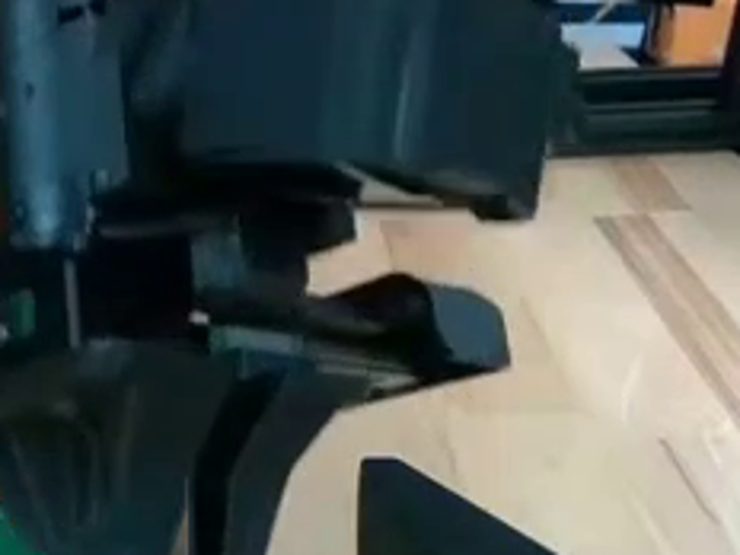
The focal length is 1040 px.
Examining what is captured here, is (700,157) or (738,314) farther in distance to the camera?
(700,157)

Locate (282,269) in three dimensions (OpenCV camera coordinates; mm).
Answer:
(-16, -1, 182)

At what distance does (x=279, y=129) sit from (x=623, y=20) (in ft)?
2.266

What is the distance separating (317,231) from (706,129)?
1.308 feet

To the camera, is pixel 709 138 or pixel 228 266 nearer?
pixel 228 266

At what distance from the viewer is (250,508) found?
17.9 cm

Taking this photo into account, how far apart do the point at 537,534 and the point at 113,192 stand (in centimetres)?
19.1

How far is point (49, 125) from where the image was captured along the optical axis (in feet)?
0.526

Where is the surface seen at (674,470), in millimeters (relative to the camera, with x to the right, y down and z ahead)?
(90, 59, 335)

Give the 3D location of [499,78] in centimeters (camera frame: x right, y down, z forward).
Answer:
(1.8, -2.8, 15.6)

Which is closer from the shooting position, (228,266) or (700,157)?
(228,266)

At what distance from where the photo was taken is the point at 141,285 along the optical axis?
0.540 ft

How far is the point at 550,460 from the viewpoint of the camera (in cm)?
33.4

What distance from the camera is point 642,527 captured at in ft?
1.020

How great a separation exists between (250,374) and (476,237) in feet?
0.983

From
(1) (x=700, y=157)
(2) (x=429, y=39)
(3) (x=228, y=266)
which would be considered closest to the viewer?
(2) (x=429, y=39)

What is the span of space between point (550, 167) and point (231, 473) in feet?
1.255

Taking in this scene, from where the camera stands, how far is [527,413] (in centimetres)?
35.5

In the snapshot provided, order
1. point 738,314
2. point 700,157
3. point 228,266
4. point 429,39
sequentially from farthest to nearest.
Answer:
point 700,157 > point 738,314 > point 228,266 > point 429,39

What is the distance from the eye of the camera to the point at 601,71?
0.591 metres

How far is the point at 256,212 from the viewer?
17.5cm

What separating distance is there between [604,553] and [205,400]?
17.2 cm

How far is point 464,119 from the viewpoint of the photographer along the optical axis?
0.149 meters
